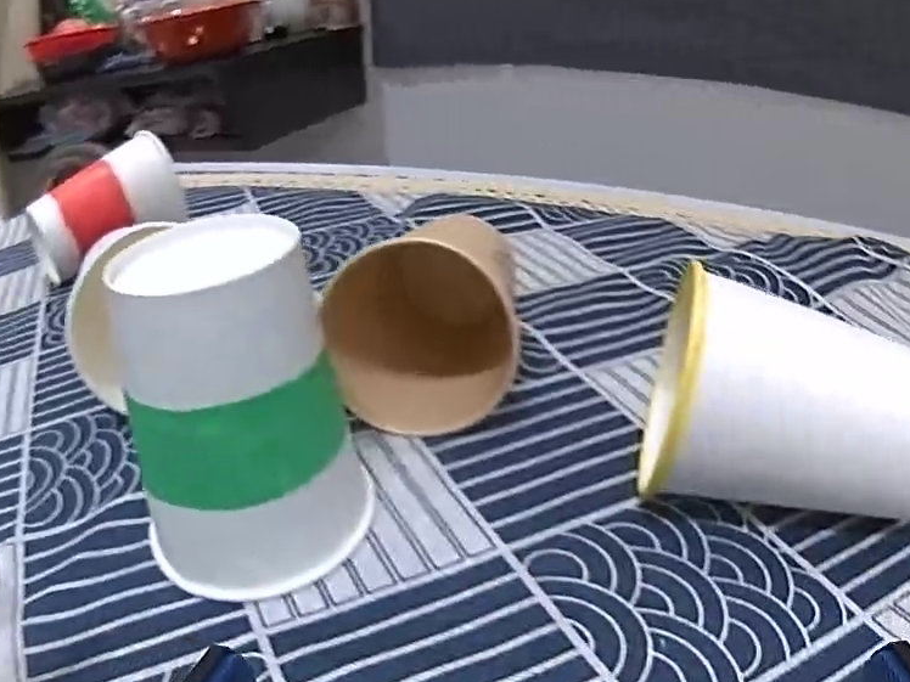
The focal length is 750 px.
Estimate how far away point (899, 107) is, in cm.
85.7
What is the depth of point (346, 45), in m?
1.010
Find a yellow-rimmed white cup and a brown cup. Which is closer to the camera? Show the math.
Yellow-rimmed white cup: pixel (778, 405), depth ≈ 19.3 cm
Brown cup: pixel (419, 316), depth ≈ 30.4 cm
Compare the depths: 19.3 < 30.4
Closer: yellow-rimmed white cup
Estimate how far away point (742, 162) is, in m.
0.983
